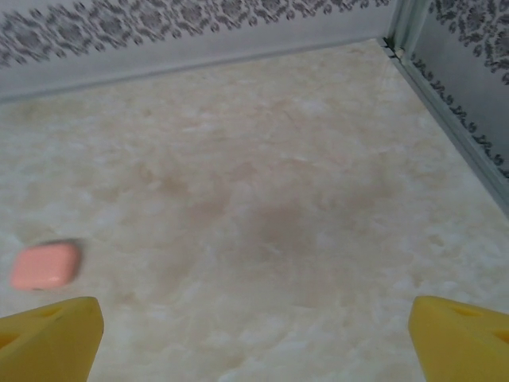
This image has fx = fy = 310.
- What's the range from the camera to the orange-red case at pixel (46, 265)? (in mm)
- About 295 millimeters from the camera.
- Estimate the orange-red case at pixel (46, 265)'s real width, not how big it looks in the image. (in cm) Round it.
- Approximately 6 centimeters.
